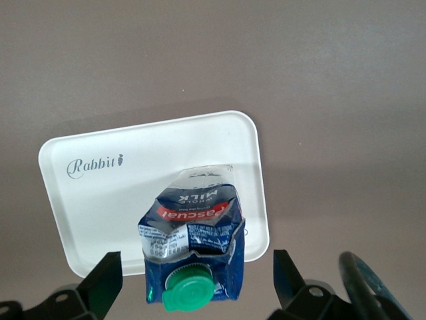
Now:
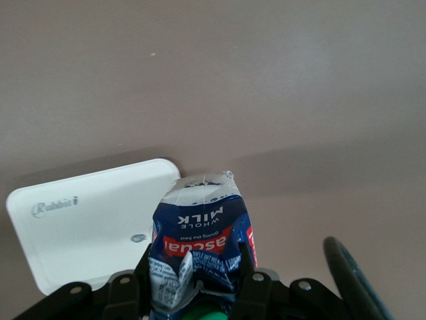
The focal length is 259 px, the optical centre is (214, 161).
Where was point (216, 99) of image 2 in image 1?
[316, 36]
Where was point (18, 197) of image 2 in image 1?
[52, 149]
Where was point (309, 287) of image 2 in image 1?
on the gripper
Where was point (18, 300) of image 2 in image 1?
[43, 277]
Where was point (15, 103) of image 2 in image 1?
[58, 28]
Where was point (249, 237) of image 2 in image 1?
moved
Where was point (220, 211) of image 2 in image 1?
moved
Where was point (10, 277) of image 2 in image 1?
[35, 248]
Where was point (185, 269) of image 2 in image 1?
moved
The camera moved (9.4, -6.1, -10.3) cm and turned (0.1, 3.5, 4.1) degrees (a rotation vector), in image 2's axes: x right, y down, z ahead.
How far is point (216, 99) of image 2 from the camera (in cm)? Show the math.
Same point in image 1: (316, 36)
Lens distortion: small
Corrected for the turn = (316, 36) rotated by (-0.1, -3.5, -4.1) degrees = (289, 33)
Parallax in x = 289 - 216 = 73 px
Pixels from centre = 289 - 214 = 75 px
Depth = (focal length × move right - pixels from centre × move ahead) / parallax = (259 × 9.4 - 75 × (-10.3)) / 73 = (2434.6 - (-772.5)) / 73 = 3207.1 / 73 = 43.9 cm
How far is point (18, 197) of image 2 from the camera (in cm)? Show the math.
Same point in image 1: (52, 149)
Lens distortion: small
Corrected for the turn = (52, 149) rotated by (-0.1, -3.5, -4.1) degrees = (29, 162)
Parallax in y = 162 - 197 = -35 px
Pixels from centre = 162 - 161 = 1 px
Depth = (focal length × move down - pixels from centre × move ahead) / parallax = (259 × (-6.1) - 1 × (-10.3)) / (-35) = (-1579.9 - (-10.3)) / (-35) = -1569.6 / (-35) = 44.8 cm
